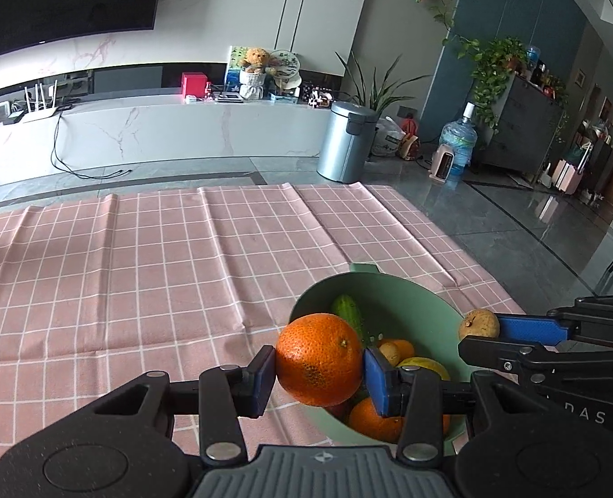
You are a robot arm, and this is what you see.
Question: Give me the range from the camera to the spot at (320, 124). (Unit: m)
Answer: 1.87 m

Question: If I'm looking through this camera, how far away is the spot at (262, 82)? (Unit: m)
Answer: 1.70 m

Question: Tell me the distance from the camera to the spot at (126, 394). (Unit: m)
Answer: 0.08 m

Question: Which is closest to the camera between the spot at (561, 122) and the spot at (167, 174)?
Answer: The spot at (167, 174)

Question: The spot at (320, 124) is how far from the spot at (156, 69)? (Unit: m)
Answer: 1.01 m

Question: Measure how far the spot at (167, 174) and the spot at (561, 122) are from each other. (Unit: m)
Answer: 3.65 m

Question: The spot at (481, 135) is how far from the camera? (Unit: m)
Answer: 2.40 m

